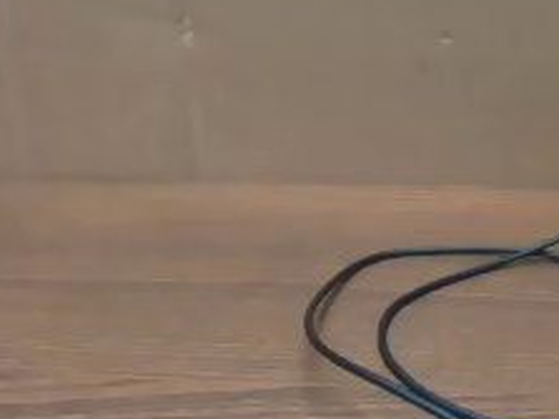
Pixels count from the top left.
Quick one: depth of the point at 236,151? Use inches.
about 25.7 inches

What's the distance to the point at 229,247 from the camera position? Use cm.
about 55.8 centimetres

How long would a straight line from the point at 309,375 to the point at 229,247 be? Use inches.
about 6.1 inches

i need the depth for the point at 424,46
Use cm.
about 59.2 centimetres

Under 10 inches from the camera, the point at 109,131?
nope

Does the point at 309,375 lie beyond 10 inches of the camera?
yep

